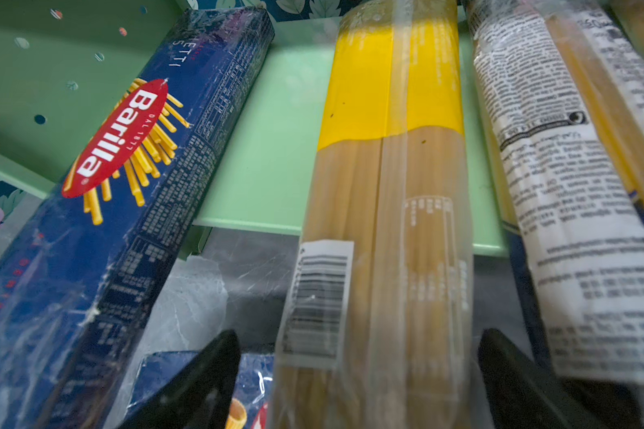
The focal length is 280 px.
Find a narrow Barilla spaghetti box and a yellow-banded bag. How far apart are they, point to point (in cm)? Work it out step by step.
Narrow Barilla spaghetti box: at (117, 186), depth ≈ 13.5 cm
Yellow-banded bag: at (384, 204), depth ≈ 10.8 cm
Gap in the image plane ≈ 12.9 cm
Depth gap = 13.5 - 10.8 = 2.7 cm
Straight-line distance = √(gap in the image plane² + depth gap²) = √(12.9² + 2.7²) = 13.2 cm
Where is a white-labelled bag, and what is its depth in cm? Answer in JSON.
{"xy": [575, 204], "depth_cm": 9.9}
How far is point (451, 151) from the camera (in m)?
0.114
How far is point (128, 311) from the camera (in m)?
0.123
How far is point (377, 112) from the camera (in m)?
0.136
